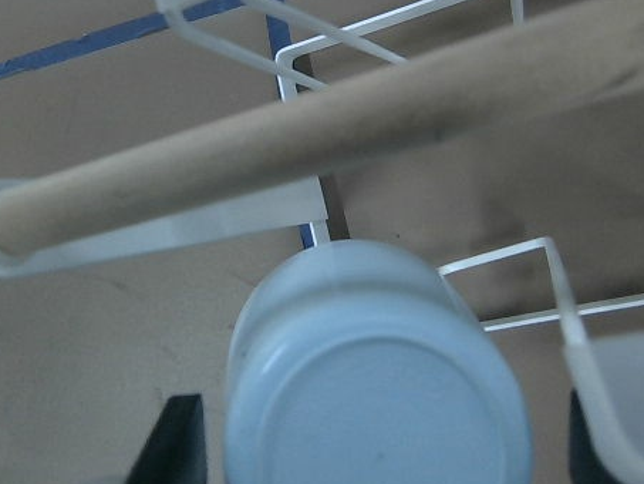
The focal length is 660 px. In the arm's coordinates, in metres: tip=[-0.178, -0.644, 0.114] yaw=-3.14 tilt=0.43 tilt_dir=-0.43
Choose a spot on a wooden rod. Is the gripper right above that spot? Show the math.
Wooden rod: at (417, 138)
Going straight down, the gripper lands at: (383, 416)
Gap right in the picture ≈ 0.027 m
Gap up in the picture ≈ 0.059 m
Picture right, in the arm's axes = (cos(yaw), sin(yaw)) = (cos(-3.14), sin(-3.14)) = (-1.000, -0.002)
Picture up, in the arm's axes = (-sin(yaw), cos(yaw)) = (0.002, -1.000)
Move = gap right × picture right + gap up × picture up = 0.027 × (-1.000, -0.002) + 0.059 × (0.002, -1.000) = (-0.027, -0.059) m
Target = tip + move = (-0.178, -0.644) + (-0.027, -0.059) = (-0.205, -0.703) m
Length of the move = √((-0.027)² + (-0.059)²) = 0.065 m
Lined up (within 0.02 m)? 0.065 ≥ 0.02, so no
